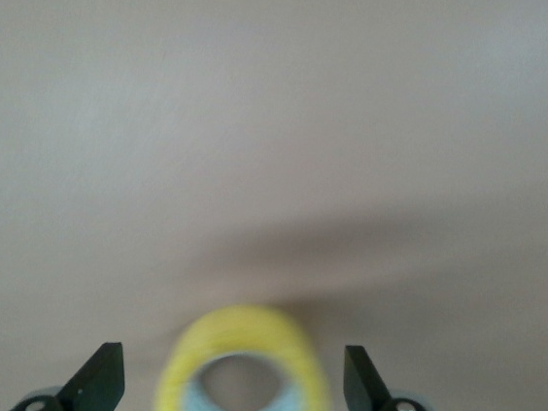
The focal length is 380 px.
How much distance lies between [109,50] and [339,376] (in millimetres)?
305

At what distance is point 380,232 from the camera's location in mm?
293

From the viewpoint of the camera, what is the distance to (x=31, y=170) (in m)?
0.273

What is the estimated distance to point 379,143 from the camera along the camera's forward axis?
287 millimetres

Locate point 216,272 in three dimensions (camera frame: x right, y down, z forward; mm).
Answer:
(-45, 52, 287)

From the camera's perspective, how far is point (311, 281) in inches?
11.51

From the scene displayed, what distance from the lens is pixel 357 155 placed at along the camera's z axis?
287mm

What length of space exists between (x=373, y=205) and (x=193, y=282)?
0.150 meters

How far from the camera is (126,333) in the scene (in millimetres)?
286

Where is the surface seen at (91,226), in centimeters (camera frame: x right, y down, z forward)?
(-13.8, 1.6, 27.9)

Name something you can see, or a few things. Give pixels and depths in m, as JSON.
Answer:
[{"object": "tape", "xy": [246, 381], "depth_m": 0.296}]

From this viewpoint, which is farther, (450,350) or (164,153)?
(450,350)

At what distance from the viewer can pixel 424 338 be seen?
0.301m

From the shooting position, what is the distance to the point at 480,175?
294 millimetres

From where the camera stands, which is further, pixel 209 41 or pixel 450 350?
pixel 450 350

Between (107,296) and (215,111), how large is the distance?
16.4 cm

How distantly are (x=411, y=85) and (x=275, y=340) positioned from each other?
0.696 feet
